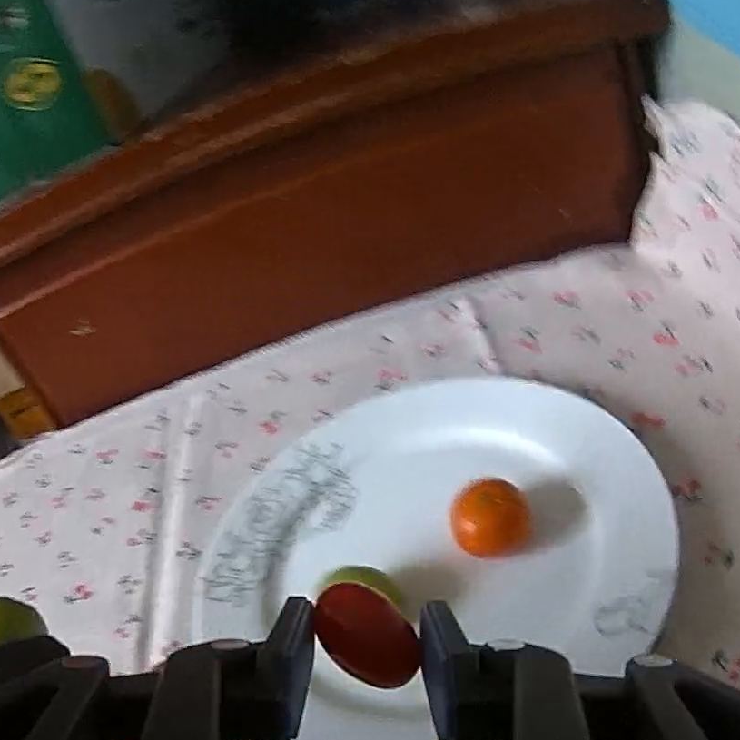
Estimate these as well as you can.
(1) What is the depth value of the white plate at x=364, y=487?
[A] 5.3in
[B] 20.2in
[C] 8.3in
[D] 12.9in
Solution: D
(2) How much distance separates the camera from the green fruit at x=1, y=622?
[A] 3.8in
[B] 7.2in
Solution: B
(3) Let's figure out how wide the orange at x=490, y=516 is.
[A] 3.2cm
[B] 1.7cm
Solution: A
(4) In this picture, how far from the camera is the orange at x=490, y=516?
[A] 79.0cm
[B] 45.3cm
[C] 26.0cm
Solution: C
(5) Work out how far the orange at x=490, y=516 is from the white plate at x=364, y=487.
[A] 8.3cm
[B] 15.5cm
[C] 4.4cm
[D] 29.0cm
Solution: A
